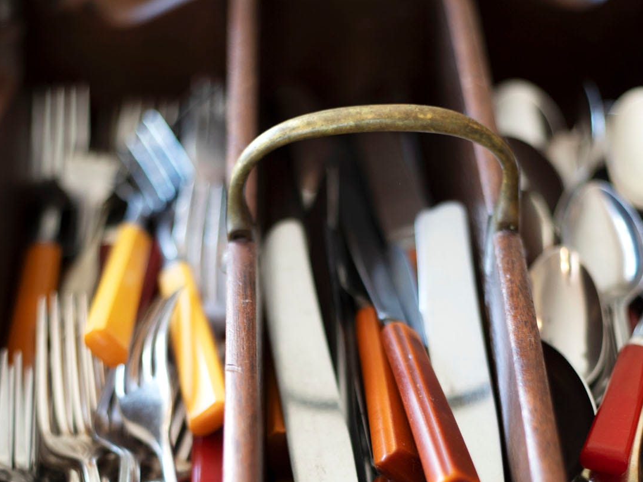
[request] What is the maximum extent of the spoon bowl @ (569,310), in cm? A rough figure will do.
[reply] 7 cm
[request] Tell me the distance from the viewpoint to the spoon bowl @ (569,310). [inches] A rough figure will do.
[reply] 19 in
